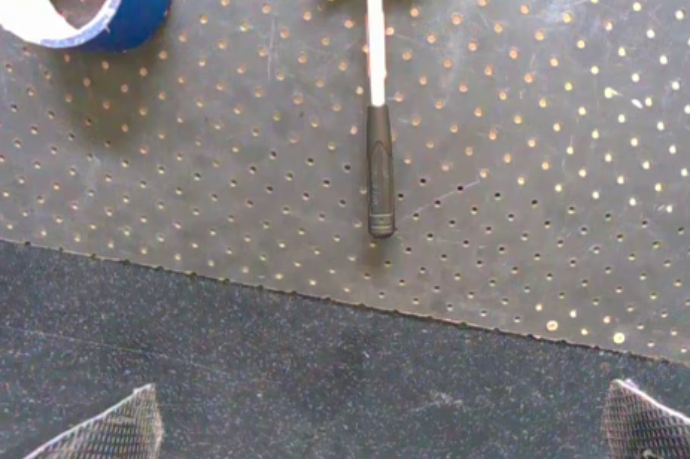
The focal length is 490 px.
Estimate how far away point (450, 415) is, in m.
0.284
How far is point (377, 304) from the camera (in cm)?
35.3
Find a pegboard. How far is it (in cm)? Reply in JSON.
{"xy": [626, 100], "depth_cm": 29.5}
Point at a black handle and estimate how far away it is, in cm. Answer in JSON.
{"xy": [377, 114], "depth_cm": 30.3}
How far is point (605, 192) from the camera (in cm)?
31.5
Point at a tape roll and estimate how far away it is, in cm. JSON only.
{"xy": [125, 21], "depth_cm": 26.7}
